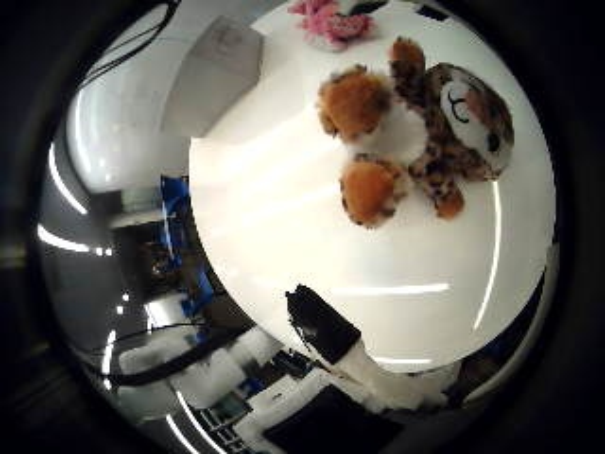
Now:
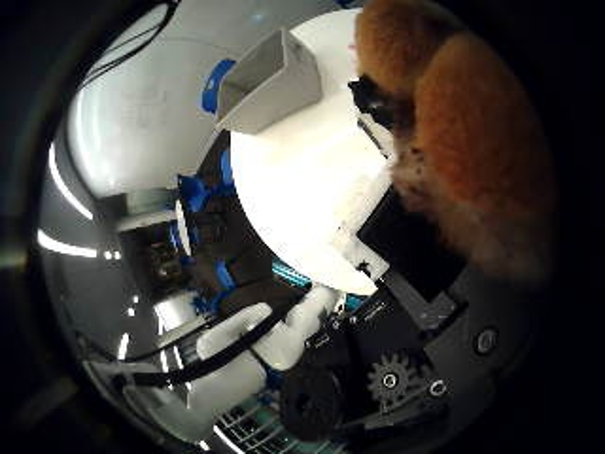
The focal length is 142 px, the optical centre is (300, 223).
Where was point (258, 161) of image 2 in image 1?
[203, 169]
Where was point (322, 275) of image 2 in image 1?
[260, 319]
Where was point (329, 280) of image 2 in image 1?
[268, 327]
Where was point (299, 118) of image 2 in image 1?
[235, 112]
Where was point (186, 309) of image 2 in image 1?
[176, 310]
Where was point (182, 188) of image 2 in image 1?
[165, 190]
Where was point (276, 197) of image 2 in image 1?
[214, 214]
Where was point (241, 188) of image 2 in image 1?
[193, 198]
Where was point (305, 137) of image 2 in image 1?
[236, 136]
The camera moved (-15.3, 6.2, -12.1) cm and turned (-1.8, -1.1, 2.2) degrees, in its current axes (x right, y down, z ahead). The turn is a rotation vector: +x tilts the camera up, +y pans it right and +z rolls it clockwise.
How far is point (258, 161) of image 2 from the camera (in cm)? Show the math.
Same point in image 1: (203, 169)
Lens distortion: too large to triangulate
Depth by eye ≈ 51.5 cm
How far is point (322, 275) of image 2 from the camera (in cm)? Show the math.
Same point in image 1: (260, 319)
Lens distortion: too large to triangulate
Depth by eye ≈ 43.1 cm
